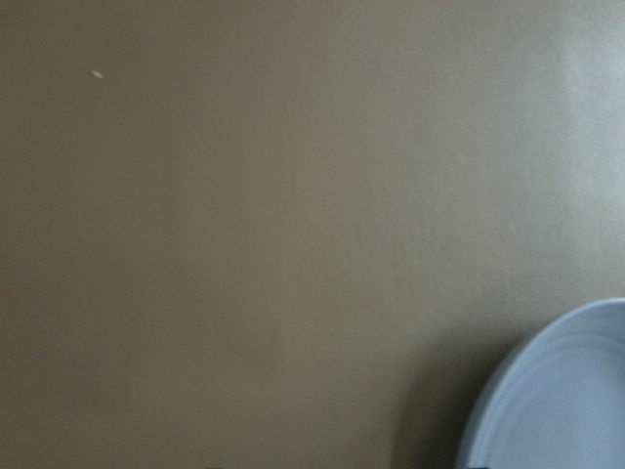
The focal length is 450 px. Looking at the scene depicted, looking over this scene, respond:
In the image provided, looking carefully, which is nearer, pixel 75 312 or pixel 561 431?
pixel 75 312

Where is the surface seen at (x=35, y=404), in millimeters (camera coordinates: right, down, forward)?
(-108, 65, 177)

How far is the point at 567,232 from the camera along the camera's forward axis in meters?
0.28

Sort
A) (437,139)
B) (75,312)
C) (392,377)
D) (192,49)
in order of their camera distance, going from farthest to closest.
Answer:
(437,139) → (392,377) → (192,49) → (75,312)

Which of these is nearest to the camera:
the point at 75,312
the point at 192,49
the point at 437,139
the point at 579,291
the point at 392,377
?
the point at 75,312

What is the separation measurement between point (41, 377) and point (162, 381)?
1.80 inches

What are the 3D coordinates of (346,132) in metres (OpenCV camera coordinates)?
(0.017, -0.053, 0.232)

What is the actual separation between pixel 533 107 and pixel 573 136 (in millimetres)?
35

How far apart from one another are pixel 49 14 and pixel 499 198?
0.790ft

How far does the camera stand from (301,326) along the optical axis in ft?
0.71

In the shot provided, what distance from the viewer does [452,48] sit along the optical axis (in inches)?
10.20

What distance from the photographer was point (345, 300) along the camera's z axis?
0.735 feet

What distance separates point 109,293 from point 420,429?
164mm

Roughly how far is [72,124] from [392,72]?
15.8cm

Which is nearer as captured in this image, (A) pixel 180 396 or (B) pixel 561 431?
(A) pixel 180 396

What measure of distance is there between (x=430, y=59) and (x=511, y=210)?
98 millimetres

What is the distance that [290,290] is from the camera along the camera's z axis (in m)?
0.21

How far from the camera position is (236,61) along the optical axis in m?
0.21

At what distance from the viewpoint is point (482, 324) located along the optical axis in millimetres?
250

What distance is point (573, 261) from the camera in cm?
27.7

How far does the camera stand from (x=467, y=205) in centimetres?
25.4

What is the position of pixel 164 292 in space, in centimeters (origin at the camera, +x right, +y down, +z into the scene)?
(-6.4, 2.4, 19.6)

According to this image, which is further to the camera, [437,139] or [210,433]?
[437,139]
